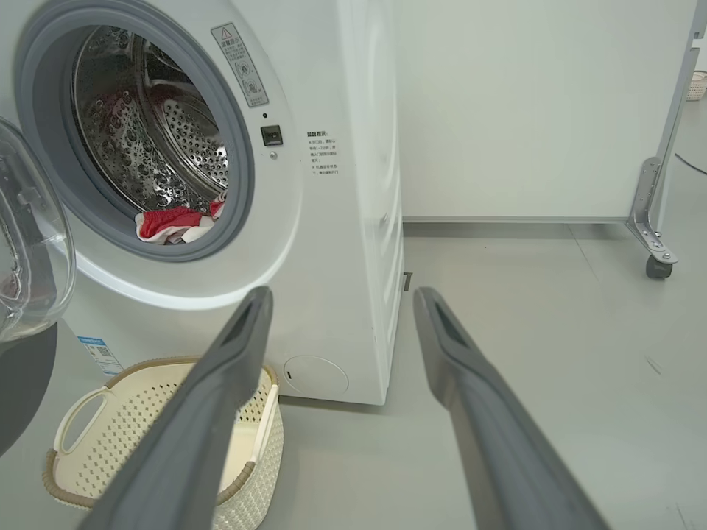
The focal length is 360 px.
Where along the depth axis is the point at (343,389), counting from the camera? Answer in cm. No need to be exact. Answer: Roughly 62 cm from the viewpoint.
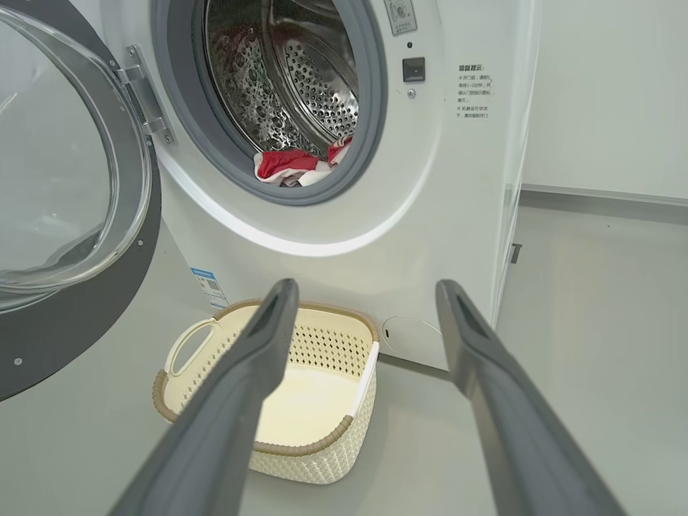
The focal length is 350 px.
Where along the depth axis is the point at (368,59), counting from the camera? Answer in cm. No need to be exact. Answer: Roughly 38 cm from the viewpoint.
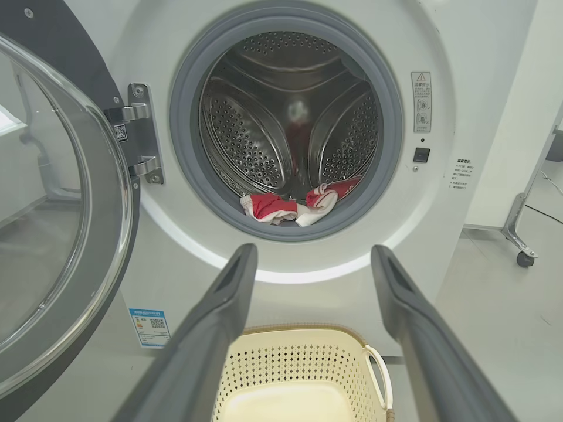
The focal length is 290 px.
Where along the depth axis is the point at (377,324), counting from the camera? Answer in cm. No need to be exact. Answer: Roughly 54 cm from the viewpoint.
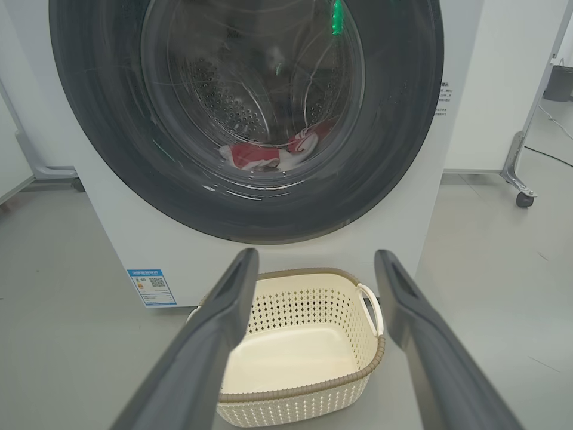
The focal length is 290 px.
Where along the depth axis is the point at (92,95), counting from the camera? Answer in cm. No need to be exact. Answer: Roughly 40 cm from the viewpoint.
